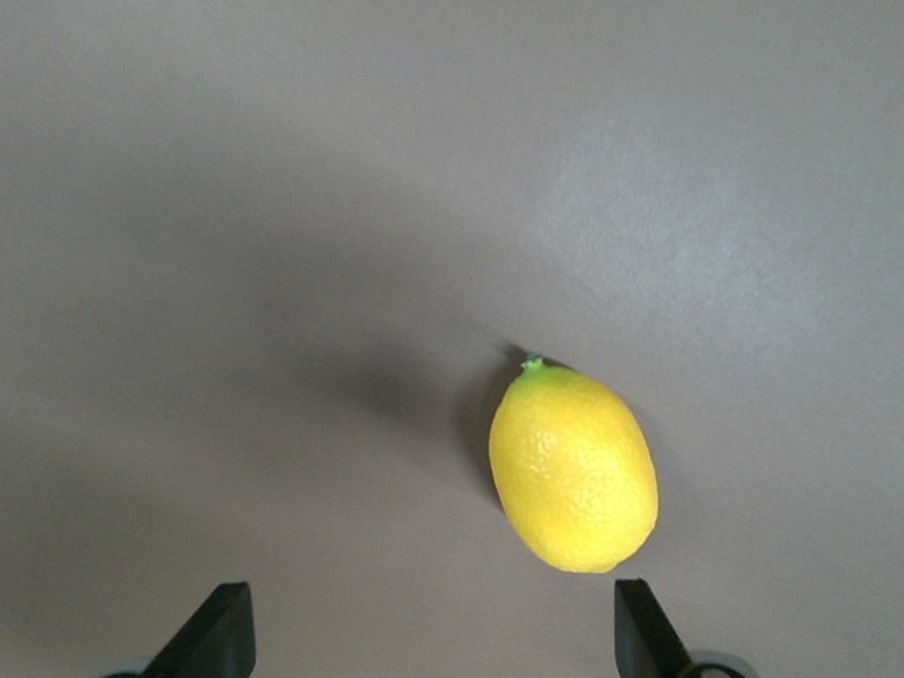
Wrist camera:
Side to side, the width of the lemon is about seven centimetres.
From where the picture was taken, the lemon is about twenty-three centimetres away.
